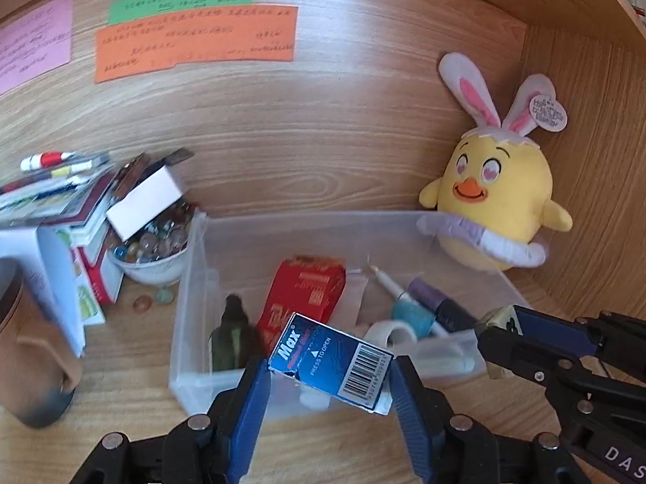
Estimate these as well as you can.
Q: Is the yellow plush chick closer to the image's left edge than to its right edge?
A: no
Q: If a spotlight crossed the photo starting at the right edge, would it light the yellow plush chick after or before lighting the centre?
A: before
